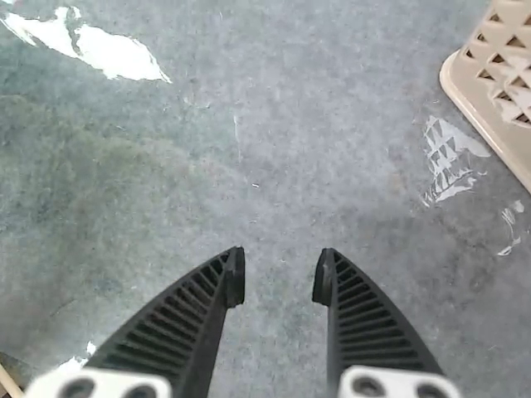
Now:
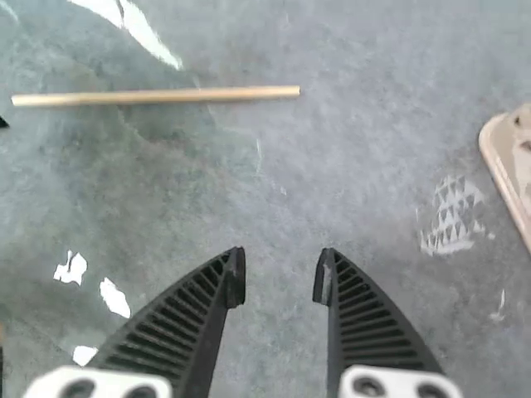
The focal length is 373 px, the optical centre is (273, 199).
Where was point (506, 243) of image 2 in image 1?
[492, 178]
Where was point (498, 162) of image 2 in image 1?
[463, 98]
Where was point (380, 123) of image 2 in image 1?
[337, 92]
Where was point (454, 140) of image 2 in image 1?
[415, 88]
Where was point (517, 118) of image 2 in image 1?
[468, 51]
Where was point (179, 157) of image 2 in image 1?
[151, 177]
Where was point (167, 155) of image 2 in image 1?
[139, 177]
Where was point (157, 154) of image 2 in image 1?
[130, 179]
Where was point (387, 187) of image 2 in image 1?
[358, 153]
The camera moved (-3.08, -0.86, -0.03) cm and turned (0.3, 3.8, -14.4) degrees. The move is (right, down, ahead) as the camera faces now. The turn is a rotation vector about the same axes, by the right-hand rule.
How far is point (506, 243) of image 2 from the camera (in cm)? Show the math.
Same point in image 1: (492, 178)
Lens distortion: small
Without the rotation = (492, 178) rotated by (-0.3, -3.8, 14.4) degrees = (458, 231)
Shift in x = 458 - 506 = -48 px
Pixels from centre = 458 - 273 = 185 px
Depth = (focal length * move right - pixels from centre * move ahead) / shift = (373 * (-3.08) - 185 * (-0.03)) / (-48) = (-1148.84 - (-5.55)) / (-48) = -1143.29 / (-48) = 23.8 cm
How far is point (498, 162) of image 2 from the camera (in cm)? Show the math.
Same point in image 1: (463, 98)
Lens distortion: small
Without the rotation = (463, 98) rotated by (-0.3, -3.8, 14.4) degrees = (451, 149)
Shift in x = 451 - 498 = -47 px
Pixels from centre = 451 - 273 = 178 px
Depth = (focal length * move right - pixels from centre * move ahead) / shift = (373 * (-3.08) - 178 * (-0.03)) / (-47) = (-1148.84 - (-5.34)) / (-47) = -1143.5 / (-47) = 24.3 cm
